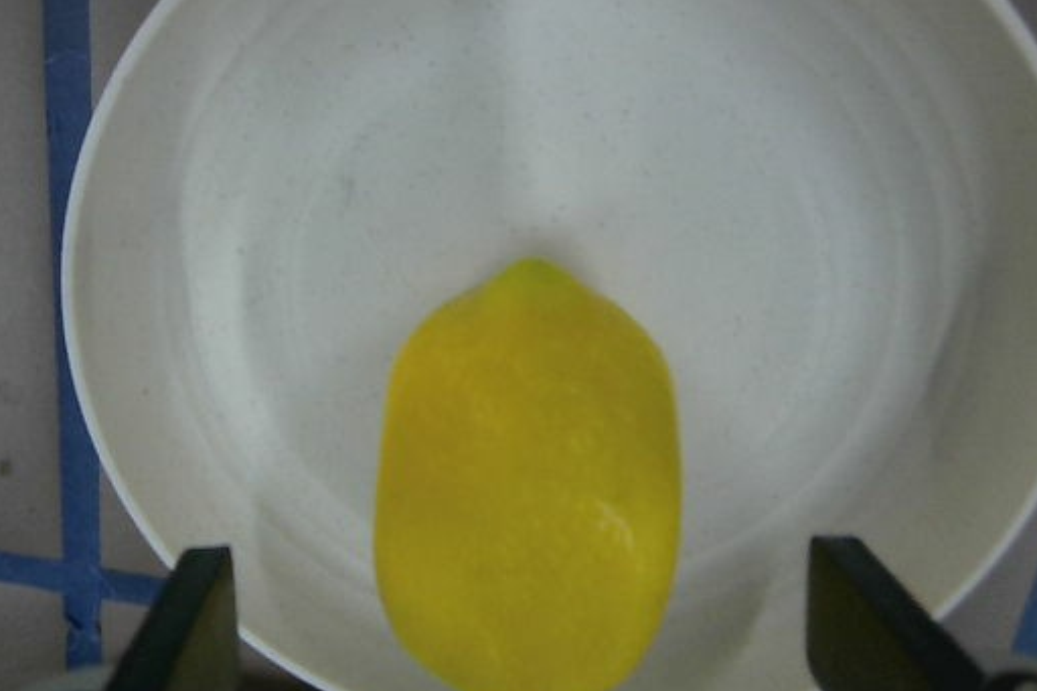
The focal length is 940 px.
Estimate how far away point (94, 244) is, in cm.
18.5
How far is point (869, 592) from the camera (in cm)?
12.5
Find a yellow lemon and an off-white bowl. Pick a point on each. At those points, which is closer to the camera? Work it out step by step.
Yellow lemon: pixel (529, 467), depth ≈ 15.3 cm
Off-white bowl: pixel (641, 45), depth ≈ 18.5 cm
Compare the depths: 15.3 < 18.5
Closer: yellow lemon
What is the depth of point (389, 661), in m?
0.219
